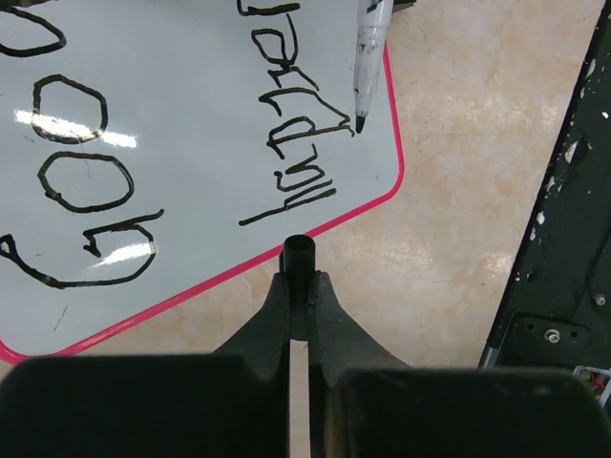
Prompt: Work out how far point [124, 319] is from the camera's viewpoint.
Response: 23.2 centimetres.

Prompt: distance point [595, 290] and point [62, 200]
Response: 43.4 centimetres.

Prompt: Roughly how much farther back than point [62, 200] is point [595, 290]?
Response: 17.5 centimetres.

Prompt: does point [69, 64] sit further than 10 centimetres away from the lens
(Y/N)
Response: Y.

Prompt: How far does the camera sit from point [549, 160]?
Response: 35.1 centimetres.

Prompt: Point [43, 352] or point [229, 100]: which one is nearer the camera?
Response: Point [43, 352].

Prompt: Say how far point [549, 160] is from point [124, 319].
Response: 35.0 centimetres.

